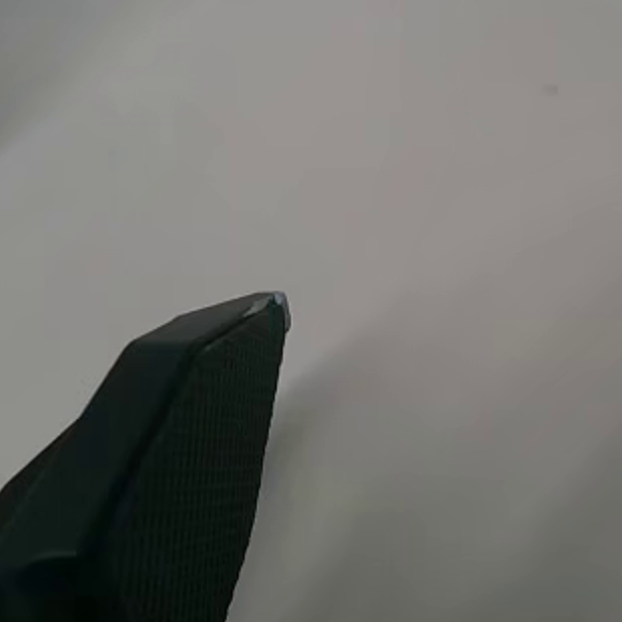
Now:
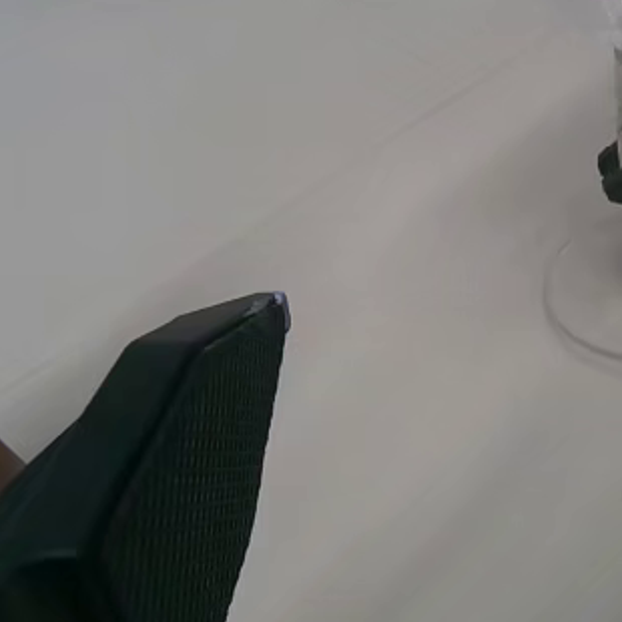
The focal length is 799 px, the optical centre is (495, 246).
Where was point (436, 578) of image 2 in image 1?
[309, 117]
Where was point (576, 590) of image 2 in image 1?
[454, 133]
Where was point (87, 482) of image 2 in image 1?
on the gripper
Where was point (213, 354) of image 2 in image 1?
on the gripper
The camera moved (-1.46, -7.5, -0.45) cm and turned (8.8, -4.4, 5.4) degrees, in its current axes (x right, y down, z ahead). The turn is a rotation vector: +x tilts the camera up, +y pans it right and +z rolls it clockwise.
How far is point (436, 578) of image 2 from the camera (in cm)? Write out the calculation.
Match in image 1: (309, 117)
Lens distortion: small
Corrected for the turn = (309, 117) rotated by (-8.8, 4.4, -5.4) degrees = (369, 256)
Shift in y = 256 - 578 = -322 px
Pixels from centre = 256 - 246 = 10 px
Depth = (focal length · move down - pixels from centre · move ahead) / shift = (799 · (-7.5) - 10 · (-0.45)) / (-322) = (-5992.5 - (-4.5)) / (-322) = -5988 / (-322) = 18.6 cm
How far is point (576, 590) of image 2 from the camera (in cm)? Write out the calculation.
Match in image 1: (454, 133)
Lens distortion: small
Corrected for the turn = (454, 133) rotated by (-8.8, 4.4, -5.4) degrees = (511, 258)
Shift in y = 258 - 590 = -332 px
Pixels from centre = 258 - 246 = 12 px
Depth = (focal length · move down - pixels from centre · move ahead) / shift = (799 · (-7.5) - 12 · (-0.45)) / (-332) = (-5992.5 - (-5.4)) / (-332) = -5987.1 / (-332) = 18.0 cm
